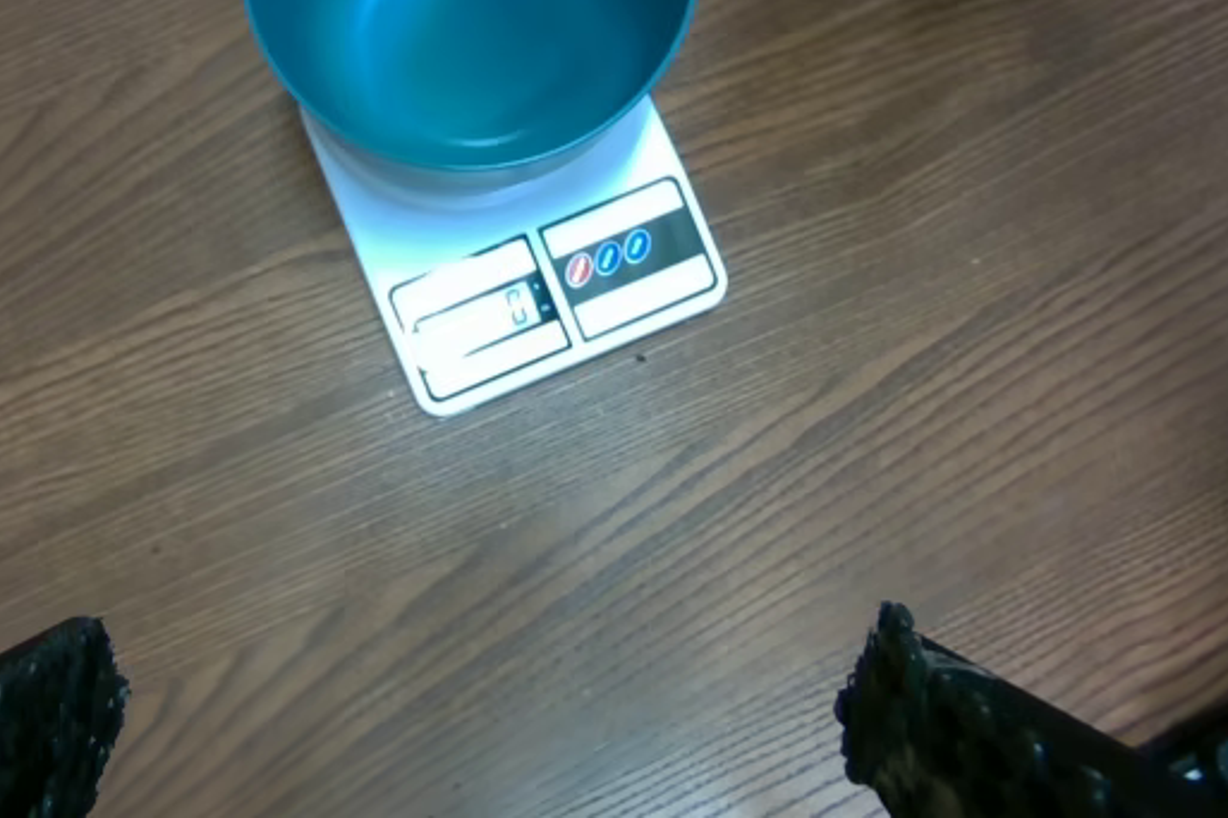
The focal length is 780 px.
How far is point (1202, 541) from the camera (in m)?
0.35
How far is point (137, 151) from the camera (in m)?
0.38
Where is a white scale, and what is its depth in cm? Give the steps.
Position in the image: (549, 266)
Edges: (364, 273), (673, 149)
Apparent span = sqrt((673 - 364)^2 + (273 - 149)^2) = 333 px
Actual span: about 15.1 cm
Distance from the camera = focal length * actual span / apparent span = 780 * 15.1 / 333 = 35.4 cm
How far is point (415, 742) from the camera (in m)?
0.34
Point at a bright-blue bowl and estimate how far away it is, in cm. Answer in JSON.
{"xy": [463, 60], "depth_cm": 34.2}
